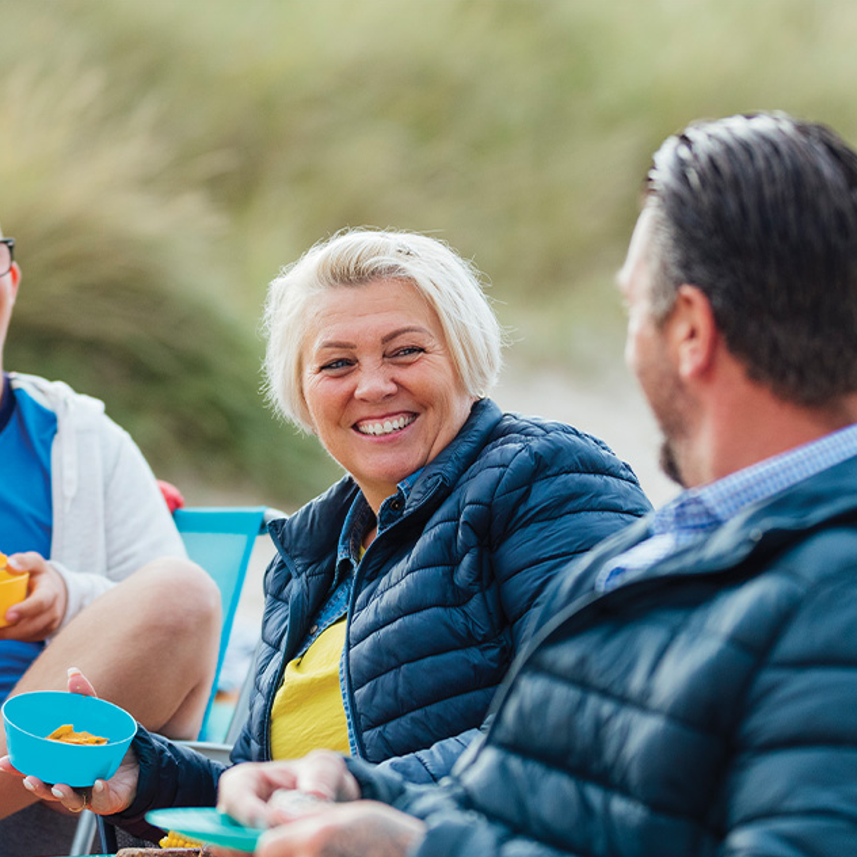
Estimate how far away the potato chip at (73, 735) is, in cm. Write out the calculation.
Endpoints: (53, 731), (108, 742)
True size ≈ 4.6 cm
Apparent size = √((108 − 53)² + (742 − 731)²) = 56 px
Focal length ≈ 4200 px
Distance from the camera = focal length × true size / apparent size = 4200 × 4.6 / 56 = 345.0 cm
